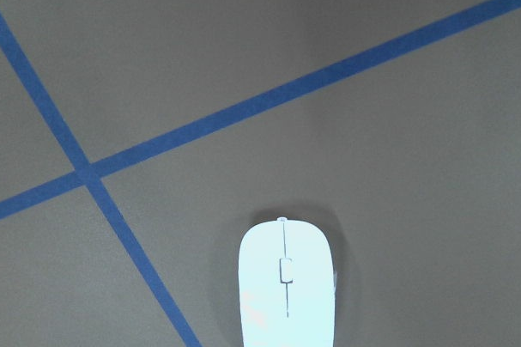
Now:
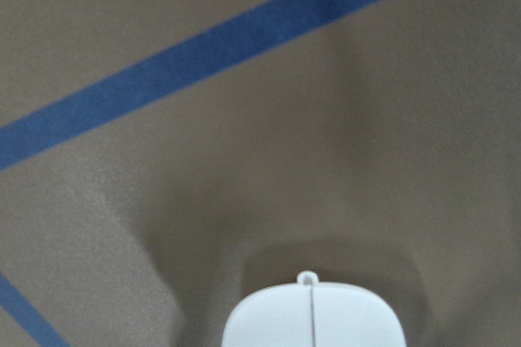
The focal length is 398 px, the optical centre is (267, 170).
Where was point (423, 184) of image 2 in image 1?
[355, 155]
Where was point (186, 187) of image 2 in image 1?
[233, 157]
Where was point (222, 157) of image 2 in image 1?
[252, 141]
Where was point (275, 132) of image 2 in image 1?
[279, 128]
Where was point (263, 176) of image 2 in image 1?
[273, 151]
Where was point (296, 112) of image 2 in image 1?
[289, 118]
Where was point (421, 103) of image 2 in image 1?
[350, 113]
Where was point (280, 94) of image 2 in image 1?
[282, 108]
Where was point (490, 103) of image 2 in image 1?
[383, 113]
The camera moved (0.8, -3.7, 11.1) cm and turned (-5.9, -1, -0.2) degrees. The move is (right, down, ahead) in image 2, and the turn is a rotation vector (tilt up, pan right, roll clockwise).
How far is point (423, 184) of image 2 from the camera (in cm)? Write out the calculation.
Match in image 1: (355, 155)
Lens distortion: small
Corrected for the turn = (355, 155) rotated by (5.9, 1, 0.2) degrees = (363, 114)
Shift in y = 114 − 184 = -70 px
Pixels from centre = 114 − 170 = -56 px
Depth = (focal length × move down − pixels from centre × move ahead) ÷ shift = (398 × (-3.7) − (-56) × 11.1) ÷ (-70) = (-1472.6 − (-621.6)) ÷ (-70) = -851 ÷ (-70) = 12.2 cm
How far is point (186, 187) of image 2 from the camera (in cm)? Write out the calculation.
Match in image 1: (233, 157)
Lens distortion: small
Corrected for the turn = (233, 157) rotated by (5.9, 1, 0.2) degrees = (240, 116)
Shift in y = 116 − 187 = -71 px
Pixels from centre = 116 − 170 = -54 px
Depth = (focal length × move down − pixels from centre × move ahead) ÷ shift = (398 × (-3.7) − (-54) × 11.1) ÷ (-71) = (-1472.6 − (-599.4)) ÷ (-71) = -873.2 ÷ (-71) = 12.3 cm
